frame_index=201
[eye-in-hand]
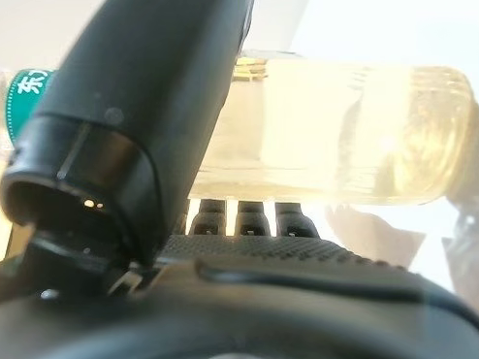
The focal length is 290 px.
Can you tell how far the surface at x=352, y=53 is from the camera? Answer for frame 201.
200 millimetres

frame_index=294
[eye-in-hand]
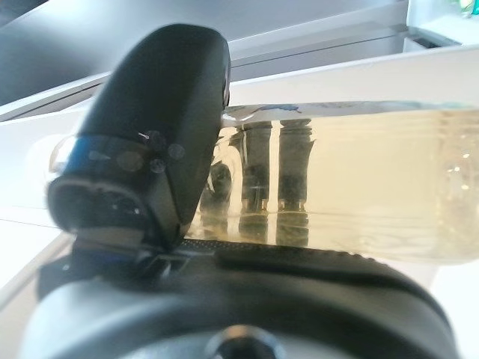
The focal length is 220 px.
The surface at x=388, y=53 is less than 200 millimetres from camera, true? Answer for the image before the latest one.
yep

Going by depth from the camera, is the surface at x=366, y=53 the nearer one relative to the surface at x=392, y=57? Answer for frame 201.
nope

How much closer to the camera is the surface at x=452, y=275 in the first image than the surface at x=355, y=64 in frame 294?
107 millimetres

